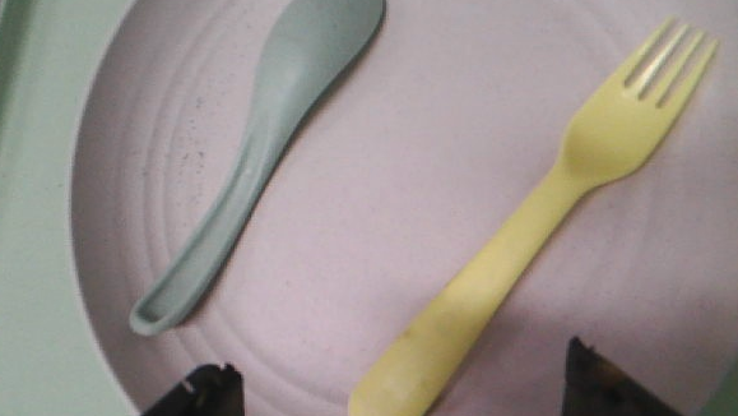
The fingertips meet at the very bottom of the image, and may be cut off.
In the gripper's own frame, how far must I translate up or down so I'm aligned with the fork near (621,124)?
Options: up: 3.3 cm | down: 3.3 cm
up: 3.3 cm

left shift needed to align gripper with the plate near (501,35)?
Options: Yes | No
No

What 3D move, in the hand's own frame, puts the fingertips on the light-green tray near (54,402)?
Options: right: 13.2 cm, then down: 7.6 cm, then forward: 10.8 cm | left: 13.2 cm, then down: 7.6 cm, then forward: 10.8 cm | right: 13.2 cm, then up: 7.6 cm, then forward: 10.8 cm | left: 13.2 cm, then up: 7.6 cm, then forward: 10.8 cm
left: 13.2 cm, then down: 7.6 cm, then forward: 10.8 cm

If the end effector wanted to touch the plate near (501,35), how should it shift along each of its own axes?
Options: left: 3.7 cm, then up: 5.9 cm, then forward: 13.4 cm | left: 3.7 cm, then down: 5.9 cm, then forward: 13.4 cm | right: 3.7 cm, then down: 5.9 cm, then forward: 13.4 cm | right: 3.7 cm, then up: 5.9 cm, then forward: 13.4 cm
right: 3.7 cm, then up: 5.9 cm, then forward: 13.4 cm

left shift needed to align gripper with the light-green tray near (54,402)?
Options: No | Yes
Yes

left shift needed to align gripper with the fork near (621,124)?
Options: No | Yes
No

